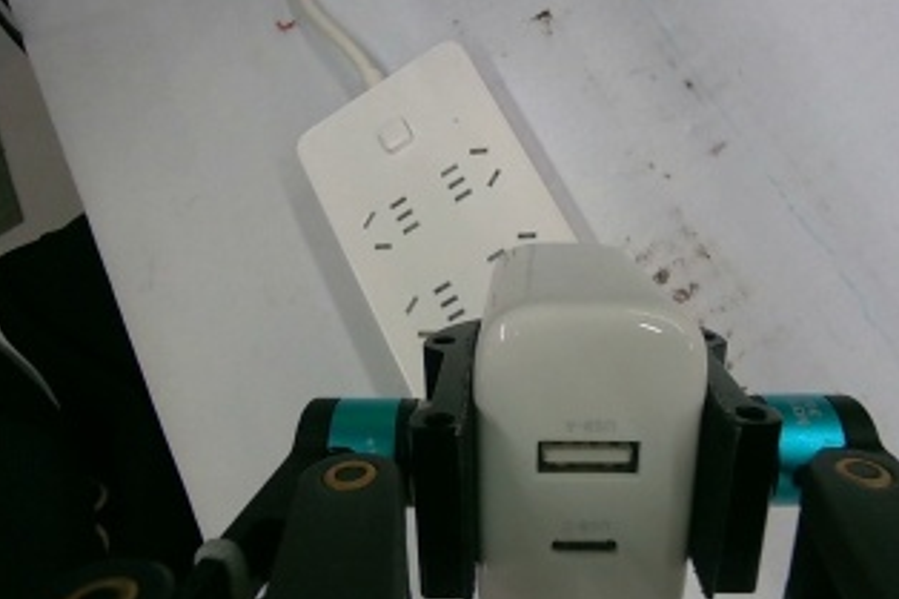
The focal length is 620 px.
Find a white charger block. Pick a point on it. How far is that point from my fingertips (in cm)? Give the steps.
Where the fingertips would meet: at (552, 371), depth: about 11.2 cm
White charger block: at (591, 356), depth: about 8.1 cm
Forward = object depth - fingertip depth = 8.1 - 11.2 = -3.1 cm
Right of the fingertips: about 0.3 cm
Down from the fingertips: about -0.4 cm
Total distance = sqrt(forward^2 + right^2 + down^2) = sqrt((-3.1)^2 + 0.3^2 + (-0.4)^2) = 3.1 cm
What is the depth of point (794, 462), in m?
0.083
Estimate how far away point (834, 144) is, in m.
0.250
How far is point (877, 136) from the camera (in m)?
0.246
